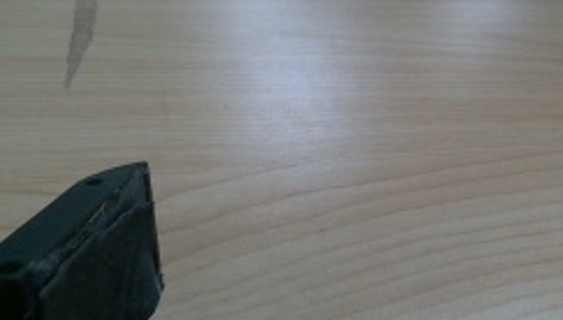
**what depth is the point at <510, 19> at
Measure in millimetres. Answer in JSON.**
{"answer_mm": 290}

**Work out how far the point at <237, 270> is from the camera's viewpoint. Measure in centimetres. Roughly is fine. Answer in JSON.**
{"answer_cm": 14}

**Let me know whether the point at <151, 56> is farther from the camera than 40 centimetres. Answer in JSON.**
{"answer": false}

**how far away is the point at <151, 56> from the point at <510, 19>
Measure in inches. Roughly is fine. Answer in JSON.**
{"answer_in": 8}

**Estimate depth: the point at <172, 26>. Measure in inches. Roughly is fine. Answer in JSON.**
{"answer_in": 9}

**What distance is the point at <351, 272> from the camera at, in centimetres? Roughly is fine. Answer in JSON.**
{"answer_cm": 14}

